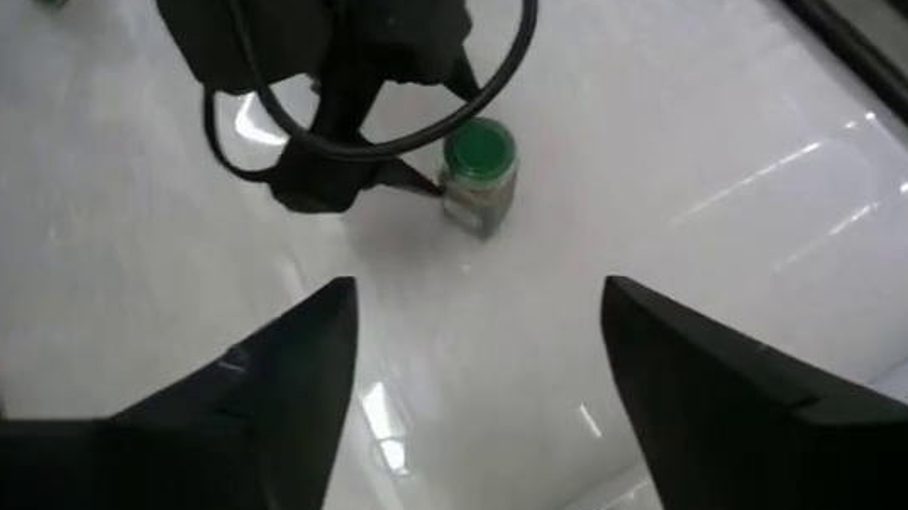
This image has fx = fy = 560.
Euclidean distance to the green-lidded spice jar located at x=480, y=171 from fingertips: 23 cm.
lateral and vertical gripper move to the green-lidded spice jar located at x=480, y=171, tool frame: 1 cm right, 4 cm down.
